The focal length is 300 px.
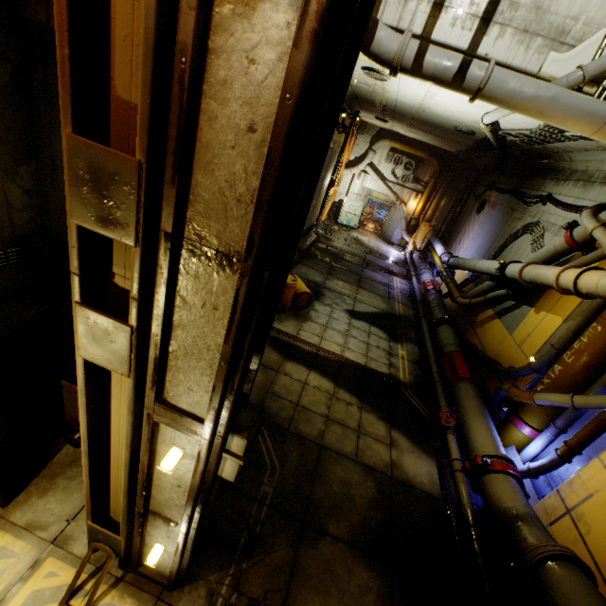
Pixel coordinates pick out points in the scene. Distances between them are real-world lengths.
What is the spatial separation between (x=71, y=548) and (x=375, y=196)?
79.7 feet

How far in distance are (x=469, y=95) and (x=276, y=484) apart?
7.54 metres

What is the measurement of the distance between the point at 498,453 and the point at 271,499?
15.6ft

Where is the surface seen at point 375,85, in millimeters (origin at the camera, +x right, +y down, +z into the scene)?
(2353, -7060, 9844)

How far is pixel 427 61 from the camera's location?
5.11 meters

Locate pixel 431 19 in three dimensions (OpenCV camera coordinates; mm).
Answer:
(2251, -4976, 5316)

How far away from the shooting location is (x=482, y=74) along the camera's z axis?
5.01m

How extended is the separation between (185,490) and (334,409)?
4.76 meters

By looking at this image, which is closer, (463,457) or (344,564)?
(344,564)

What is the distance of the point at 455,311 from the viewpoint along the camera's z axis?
13.8 m

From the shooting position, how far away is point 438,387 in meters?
8.66

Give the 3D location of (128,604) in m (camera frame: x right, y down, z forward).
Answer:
(-2.03, 3.51, 3.53)

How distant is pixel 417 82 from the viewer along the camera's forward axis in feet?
25.9

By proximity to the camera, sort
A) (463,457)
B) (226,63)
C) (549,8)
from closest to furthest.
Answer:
(226,63), (549,8), (463,457)

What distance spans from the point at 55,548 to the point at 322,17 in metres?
5.77

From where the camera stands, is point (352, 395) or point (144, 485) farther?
point (352, 395)

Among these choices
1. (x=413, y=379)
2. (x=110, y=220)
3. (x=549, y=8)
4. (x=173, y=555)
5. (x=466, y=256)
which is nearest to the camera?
(x=110, y=220)

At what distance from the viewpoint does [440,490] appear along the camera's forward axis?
6129 mm

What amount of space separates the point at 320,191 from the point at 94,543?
15861 mm

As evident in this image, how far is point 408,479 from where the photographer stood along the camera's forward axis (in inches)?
241

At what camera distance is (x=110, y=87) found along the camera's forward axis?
157 cm

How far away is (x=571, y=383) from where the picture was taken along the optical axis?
21.1 feet

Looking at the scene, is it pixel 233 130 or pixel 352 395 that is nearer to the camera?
pixel 233 130
